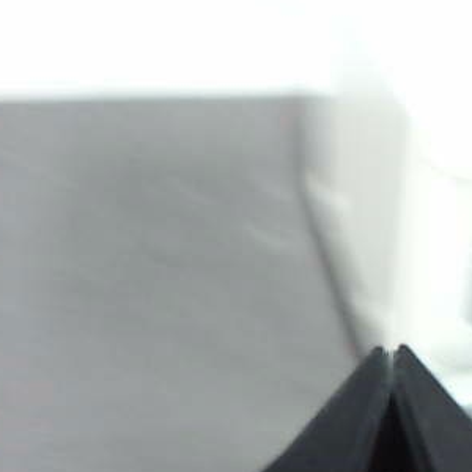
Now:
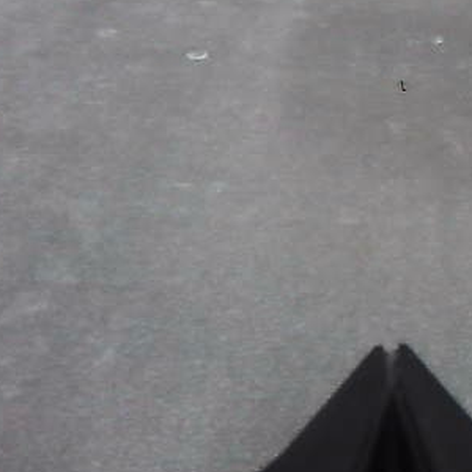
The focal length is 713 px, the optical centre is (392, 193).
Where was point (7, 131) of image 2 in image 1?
out of view
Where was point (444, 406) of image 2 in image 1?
on the gripper
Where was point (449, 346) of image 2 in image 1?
out of view
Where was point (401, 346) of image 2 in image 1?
on the gripper
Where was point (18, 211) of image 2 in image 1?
out of view
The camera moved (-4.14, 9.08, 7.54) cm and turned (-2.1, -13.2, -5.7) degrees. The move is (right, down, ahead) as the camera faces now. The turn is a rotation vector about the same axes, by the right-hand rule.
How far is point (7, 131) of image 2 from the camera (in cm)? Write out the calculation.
In image 1: out of view, so can't triangulate
Estimated depth ≈ 40.3 cm
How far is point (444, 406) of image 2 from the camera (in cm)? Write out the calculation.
In image 1: it moves with the camera, so can't triangulate
Estimated depth ≈ 9.5 cm
